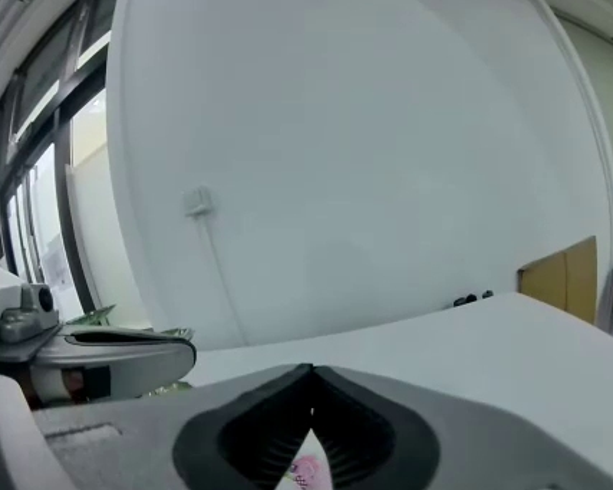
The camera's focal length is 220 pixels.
Who's closer to the camera, the point at (197,332) or the point at (417,328)? Tell me briefly. It looks like the point at (417,328) is nearer.
So which is further, the point at (493,200) or the point at (148,326)? Tell me briefly. The more distant is the point at (148,326).
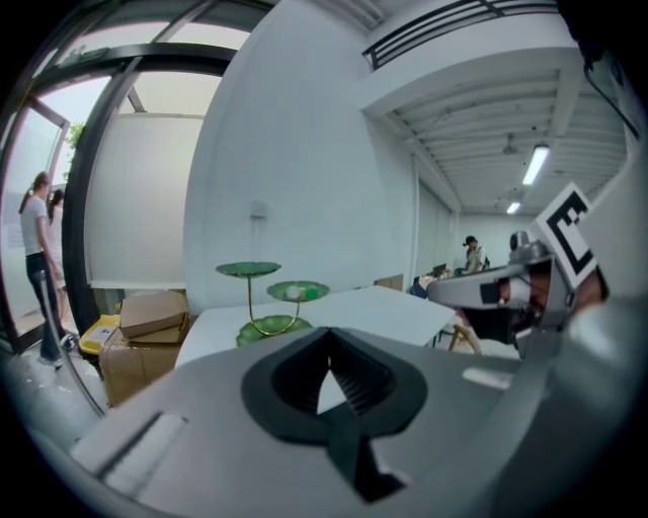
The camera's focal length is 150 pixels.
Who's closer to the camera, the point at (374,149) or the point at (314,142)? Tell me briefly. It looks like the point at (314,142) is nearer.
So which is further, the point at (220,193) or the point at (399,181)? Tell me briefly. The more distant is the point at (399,181).
